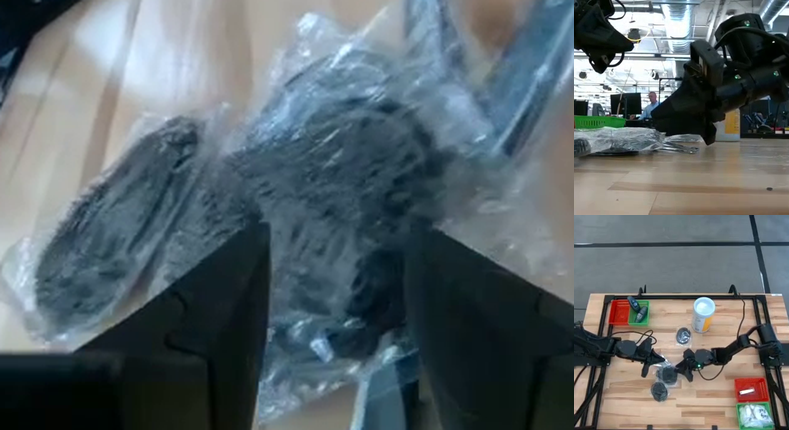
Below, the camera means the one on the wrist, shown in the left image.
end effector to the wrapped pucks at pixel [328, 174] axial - 4 cm
